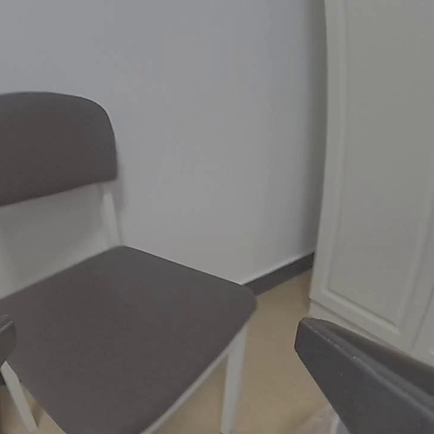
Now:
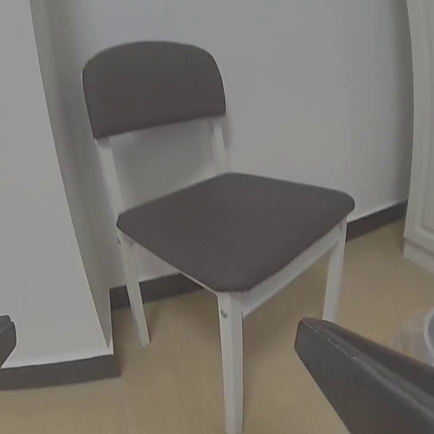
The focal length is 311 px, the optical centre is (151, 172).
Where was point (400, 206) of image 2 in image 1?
[307, 260]
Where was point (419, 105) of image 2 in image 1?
[332, 168]
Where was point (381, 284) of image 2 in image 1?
[287, 349]
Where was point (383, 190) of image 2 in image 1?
[289, 245]
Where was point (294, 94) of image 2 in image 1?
[198, 153]
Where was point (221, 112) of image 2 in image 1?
[112, 177]
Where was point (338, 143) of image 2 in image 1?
[244, 203]
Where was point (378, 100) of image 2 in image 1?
[288, 157]
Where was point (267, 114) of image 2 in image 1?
[168, 175]
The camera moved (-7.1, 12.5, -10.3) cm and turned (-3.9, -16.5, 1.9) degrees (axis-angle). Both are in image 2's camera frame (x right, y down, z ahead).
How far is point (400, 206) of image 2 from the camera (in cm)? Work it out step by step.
Match in image 1: (307, 260)
Lens distortion: too large to triangulate
Depth ≈ 115.9 cm
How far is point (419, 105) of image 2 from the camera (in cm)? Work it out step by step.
Match in image 1: (332, 168)
Lens distortion: too large to triangulate
Depth ≈ 77.9 cm
